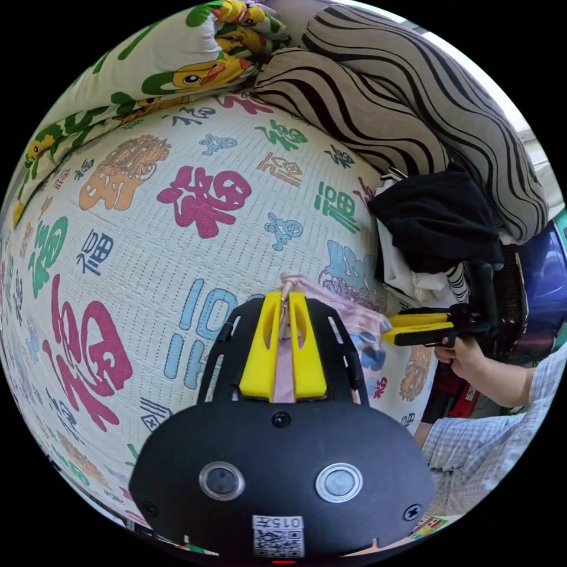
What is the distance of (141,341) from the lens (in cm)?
16.2

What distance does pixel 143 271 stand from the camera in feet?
0.574

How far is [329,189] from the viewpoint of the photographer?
31.5 cm

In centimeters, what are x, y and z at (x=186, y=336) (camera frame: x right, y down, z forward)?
(-12.6, 6.0, 18.6)

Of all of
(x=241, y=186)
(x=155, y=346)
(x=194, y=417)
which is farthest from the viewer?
(x=241, y=186)

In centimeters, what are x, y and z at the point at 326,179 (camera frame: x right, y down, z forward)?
(9.5, -25.1, 31.9)

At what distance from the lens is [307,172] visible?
30.1 cm

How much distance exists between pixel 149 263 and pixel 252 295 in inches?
6.10

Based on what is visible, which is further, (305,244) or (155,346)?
(305,244)

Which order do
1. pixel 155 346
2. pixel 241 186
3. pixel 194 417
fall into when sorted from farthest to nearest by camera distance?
pixel 241 186 → pixel 155 346 → pixel 194 417

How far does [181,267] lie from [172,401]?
0.186 meters

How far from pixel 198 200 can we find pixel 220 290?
5.80 inches

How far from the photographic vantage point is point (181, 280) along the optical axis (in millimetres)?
194

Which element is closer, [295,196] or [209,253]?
[209,253]

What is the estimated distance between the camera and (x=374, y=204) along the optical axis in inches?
11.21

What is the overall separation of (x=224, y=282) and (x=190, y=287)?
47mm

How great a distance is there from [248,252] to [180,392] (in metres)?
0.220

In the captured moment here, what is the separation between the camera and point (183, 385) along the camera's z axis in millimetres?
173

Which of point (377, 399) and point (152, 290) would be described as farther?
point (377, 399)

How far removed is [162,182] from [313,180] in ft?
0.957

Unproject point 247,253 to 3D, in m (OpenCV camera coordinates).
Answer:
(-0.054, -0.052, 0.231)

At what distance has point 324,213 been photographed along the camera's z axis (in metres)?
0.294

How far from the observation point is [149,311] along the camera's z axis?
172mm
